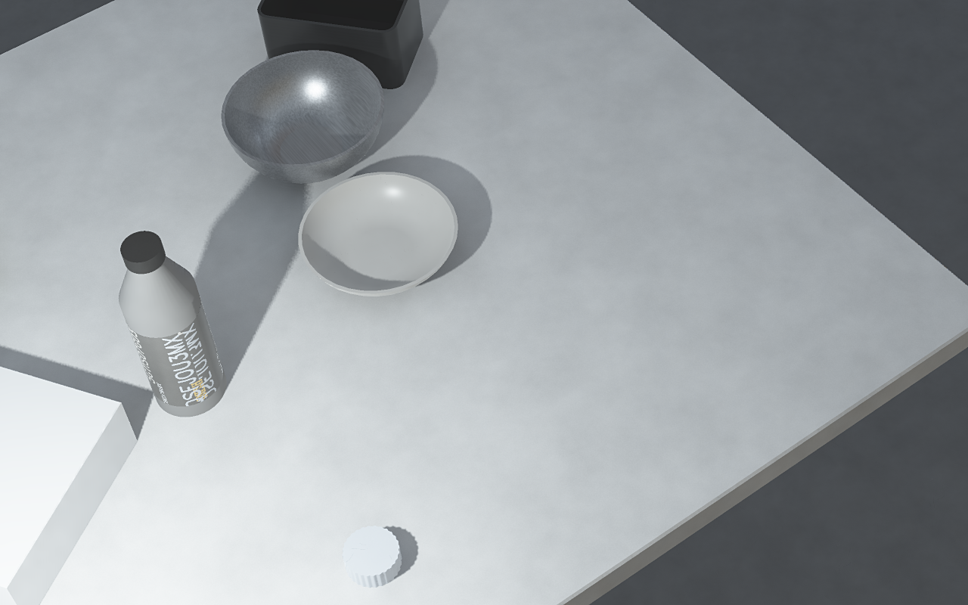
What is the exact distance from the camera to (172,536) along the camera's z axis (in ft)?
4.000

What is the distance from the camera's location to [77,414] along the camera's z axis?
1.228m

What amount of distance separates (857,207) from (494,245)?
1.018 feet

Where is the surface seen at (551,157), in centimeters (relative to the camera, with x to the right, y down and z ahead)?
(6.0, -12.8, 143.6)

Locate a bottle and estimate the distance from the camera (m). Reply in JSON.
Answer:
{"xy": [169, 328], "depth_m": 1.199}

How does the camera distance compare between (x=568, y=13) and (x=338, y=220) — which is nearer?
(x=338, y=220)

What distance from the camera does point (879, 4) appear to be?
2.471m

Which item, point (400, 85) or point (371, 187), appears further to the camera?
point (400, 85)

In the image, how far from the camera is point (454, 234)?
1345 mm

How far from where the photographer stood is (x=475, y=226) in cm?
139.1

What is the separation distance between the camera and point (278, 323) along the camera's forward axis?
1.339 meters

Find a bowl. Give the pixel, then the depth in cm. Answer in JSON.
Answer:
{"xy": [304, 115], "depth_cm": 147.8}

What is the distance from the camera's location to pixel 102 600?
3.901 ft

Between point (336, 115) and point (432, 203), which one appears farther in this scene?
point (336, 115)

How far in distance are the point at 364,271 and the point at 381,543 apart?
27.1 cm

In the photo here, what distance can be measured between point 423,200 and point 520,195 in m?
0.086

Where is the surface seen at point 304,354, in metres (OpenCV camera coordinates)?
(-0.146, 0.042, 1.318)

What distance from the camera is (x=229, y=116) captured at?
1.429m

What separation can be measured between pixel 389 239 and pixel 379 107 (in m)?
0.127
